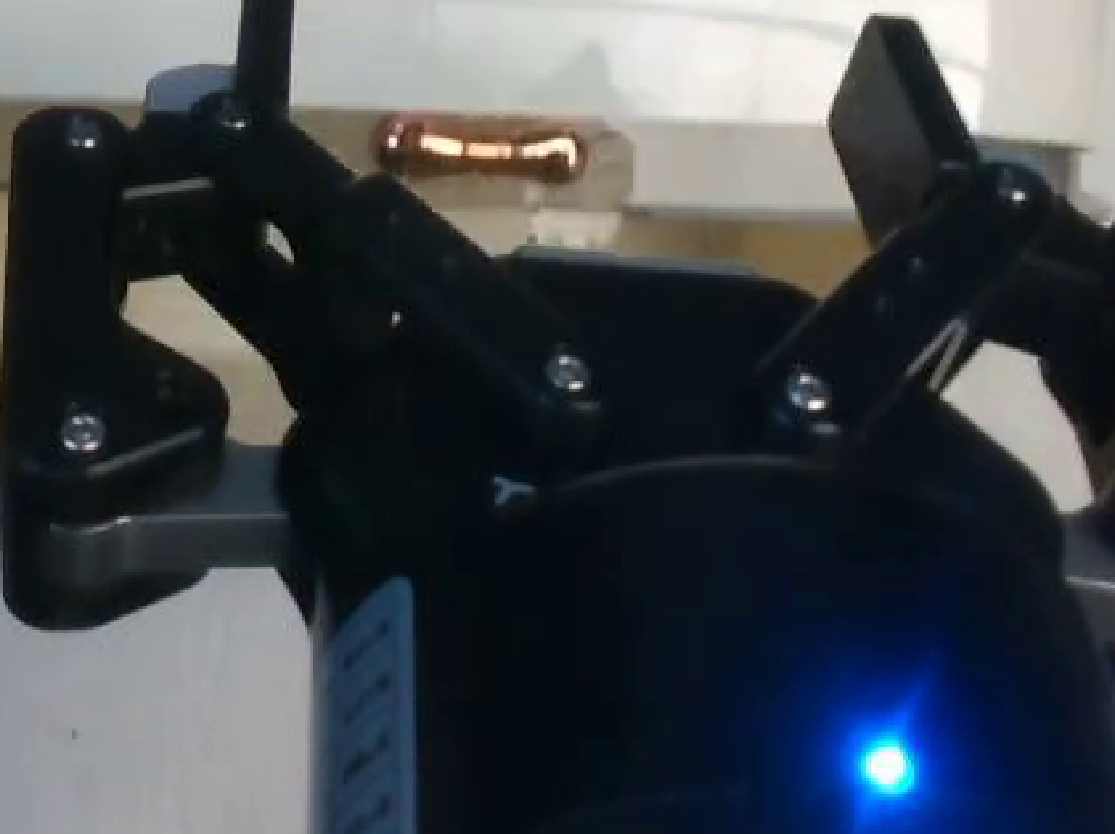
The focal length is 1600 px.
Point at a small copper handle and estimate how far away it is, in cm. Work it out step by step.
Pixel: (417, 146)
Edge pixels: (374, 144), (588, 153)
Apparent size = sqrt((588 - 374)^2 + (153 - 144)^2) = 214 px
Actual size: about 4.4 cm
Distance from the camera = focal length * actual size / apparent size = 1600 * 4.4 / 214 = 32.9 cm
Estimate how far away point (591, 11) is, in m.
0.341
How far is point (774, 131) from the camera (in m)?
0.342
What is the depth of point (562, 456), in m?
0.135
